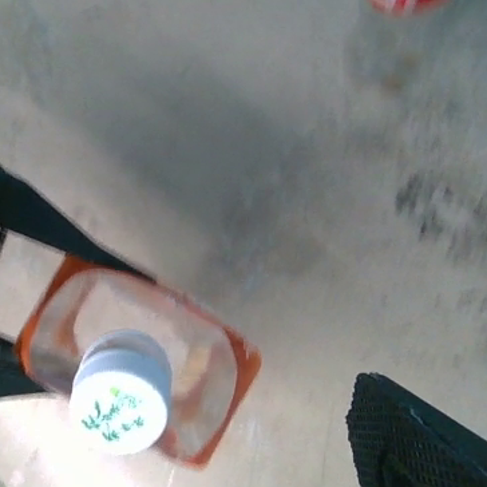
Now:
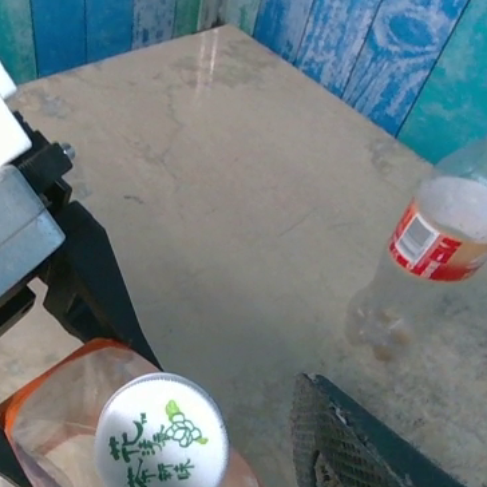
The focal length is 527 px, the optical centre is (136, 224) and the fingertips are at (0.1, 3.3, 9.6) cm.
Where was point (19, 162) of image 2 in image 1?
out of view
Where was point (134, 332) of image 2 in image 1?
[93, 251]
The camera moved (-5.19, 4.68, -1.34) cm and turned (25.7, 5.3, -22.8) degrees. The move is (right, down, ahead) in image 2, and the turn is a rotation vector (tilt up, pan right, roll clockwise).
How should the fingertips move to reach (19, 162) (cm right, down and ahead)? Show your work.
In image 1: out of view, so can't triangulate
Depth by eye ≈ 13.5 cm
Right of the camera = (x - centre x) * depth / focal length = (19 - 136) * 13.5 / 527 = -3.0 cm
Down from the camera = (y - centre y) * depth / focal length = (162 - 224) * 13.5 / 527 = -1.6 cm
Offset = (right, down, depth) - fingertips = (-3.0, -1.6, 13.5) - (0.1, 3.3, 9.6) = (-3.1, -4.9, 3.9) cm
Would closing now pinch that exact spot? no
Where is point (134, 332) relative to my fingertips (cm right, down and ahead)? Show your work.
In image 1: (93, 251)
Lens distortion: small
Corrected for the turn = (93, 251) rotated by (-25.7, -5.3, 22.8) degrees = (-24, 473)
Shift in x = -24 - 134 = -158 px
Pixels from centre = -24 - 136 = -160 px
Depth = (focal length * move right - pixels from centre * move ahead) / shift = (527 * (-5.19) - (-160) * (-1.34)) / (-158) = (-2735.13 - 214.4) / (-158) = -2949.53 / (-158) = 18.7 cm
Right of the camera = (x - centre x) * depth / focal length = (134 - 136) * 18.7 / 527 = -0.1 cm
Down from the camera = (y - centre y) * depth / focal length = (332 - 224) * 18.7 / 527 = 3.8 cm
Offset = (right, down, depth) - fingertips = (-0.1, 3.8, 18.7) - (0.1, 3.3, 9.6) = (-0.2, 0.5, 9.1) cm
Would closing now pinch that exact spot? no
